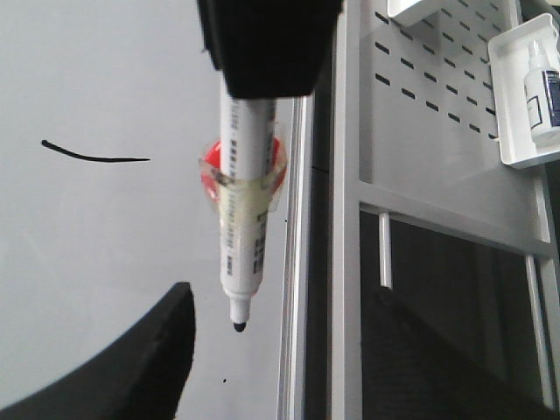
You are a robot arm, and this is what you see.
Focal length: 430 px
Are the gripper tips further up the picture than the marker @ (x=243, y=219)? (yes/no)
no
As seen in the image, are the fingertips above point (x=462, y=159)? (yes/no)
no
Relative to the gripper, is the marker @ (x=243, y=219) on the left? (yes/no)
yes
